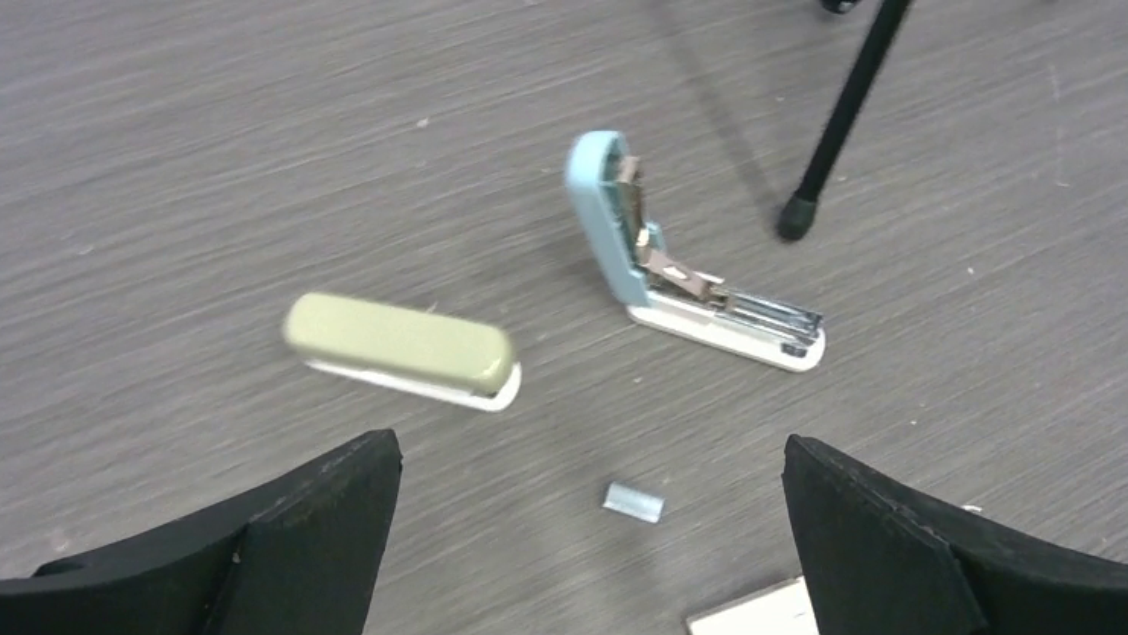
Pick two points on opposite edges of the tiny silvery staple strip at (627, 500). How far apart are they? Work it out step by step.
Actual size ~ 2.8 cm
Edges: (604, 493), (661, 512)
Apparent size = sqrt((661 - 604)**2 + (512 - 493)**2) = 60 px
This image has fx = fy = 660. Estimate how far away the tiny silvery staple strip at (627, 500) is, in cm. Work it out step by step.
Distance = focal length * actual size / apparent size = 660 * 2.8 / 60 = 30.8 cm
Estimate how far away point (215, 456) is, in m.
0.307
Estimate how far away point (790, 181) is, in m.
0.385
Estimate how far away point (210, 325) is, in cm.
32.6
